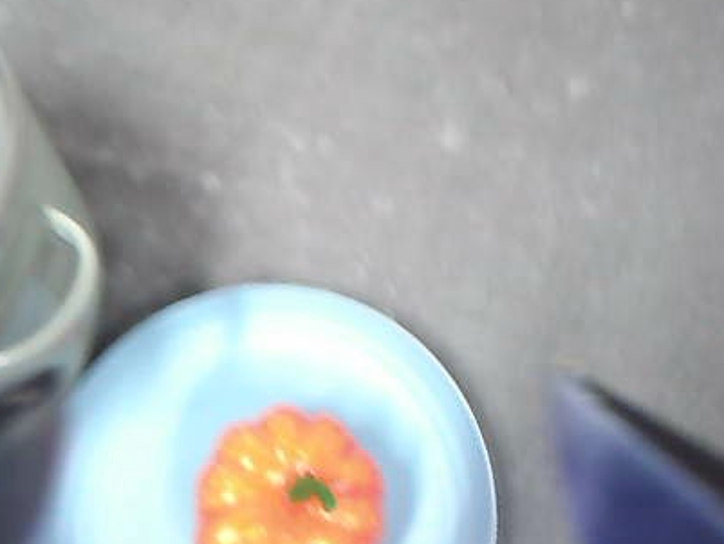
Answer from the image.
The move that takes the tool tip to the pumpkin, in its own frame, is 0.7 cm to the left, 14.1 cm down and 13.7 cm forward.
